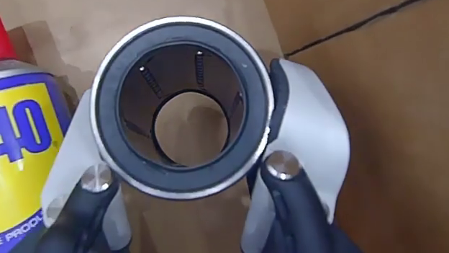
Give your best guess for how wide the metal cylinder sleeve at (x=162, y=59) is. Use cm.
5
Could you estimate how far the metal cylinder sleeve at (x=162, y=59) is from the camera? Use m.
0.10
